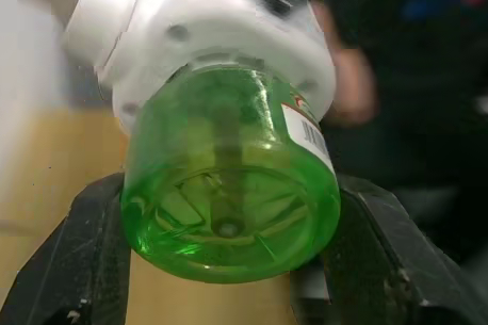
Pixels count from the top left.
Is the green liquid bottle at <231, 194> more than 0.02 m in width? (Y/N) Y
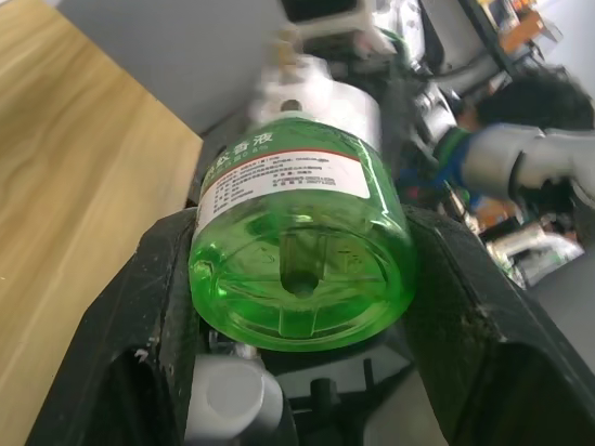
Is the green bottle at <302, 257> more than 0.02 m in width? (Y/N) Y
